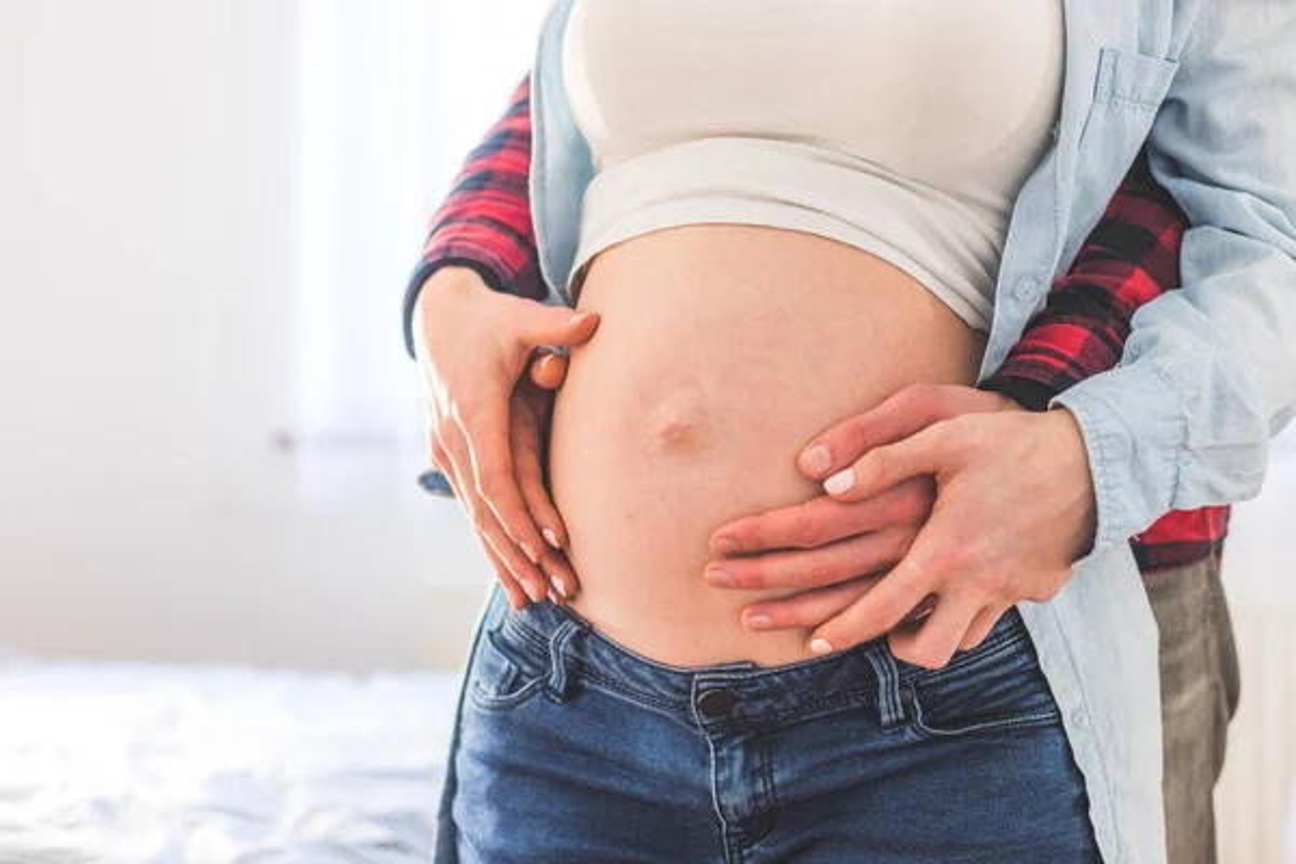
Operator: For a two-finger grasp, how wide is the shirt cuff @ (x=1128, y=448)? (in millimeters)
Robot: 60 millimeters
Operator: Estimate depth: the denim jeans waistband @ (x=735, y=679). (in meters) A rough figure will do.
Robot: 1.28 meters
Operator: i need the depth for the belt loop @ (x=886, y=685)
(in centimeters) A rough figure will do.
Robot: 126 centimeters
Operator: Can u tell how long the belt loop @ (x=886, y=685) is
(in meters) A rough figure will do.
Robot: 0.06 meters
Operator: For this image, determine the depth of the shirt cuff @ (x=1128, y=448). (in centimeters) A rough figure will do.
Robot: 122 centimeters
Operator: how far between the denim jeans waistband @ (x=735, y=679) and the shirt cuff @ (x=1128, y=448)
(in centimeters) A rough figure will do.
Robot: 29 centimeters
